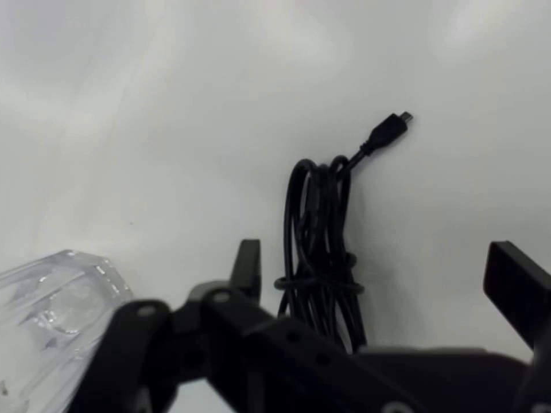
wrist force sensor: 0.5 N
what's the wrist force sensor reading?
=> 0.5 N
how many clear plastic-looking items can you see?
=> just one
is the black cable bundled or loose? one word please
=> bundled
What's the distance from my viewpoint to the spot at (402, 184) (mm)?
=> 239
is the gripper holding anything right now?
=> no, there's nothing held between its fingers.
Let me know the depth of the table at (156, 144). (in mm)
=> 259
